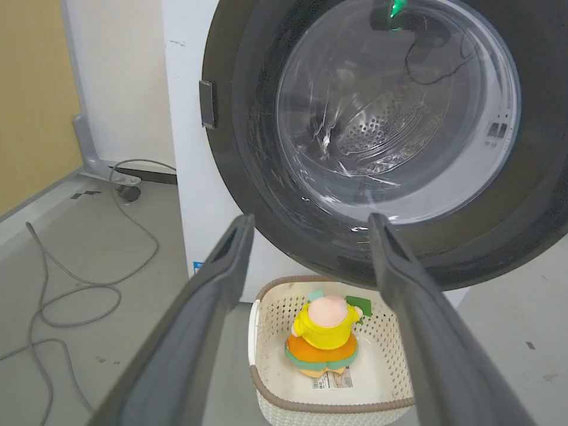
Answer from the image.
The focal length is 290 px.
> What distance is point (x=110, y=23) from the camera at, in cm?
84.5 cm
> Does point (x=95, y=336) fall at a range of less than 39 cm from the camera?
no
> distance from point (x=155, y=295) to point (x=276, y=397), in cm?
43.0 cm
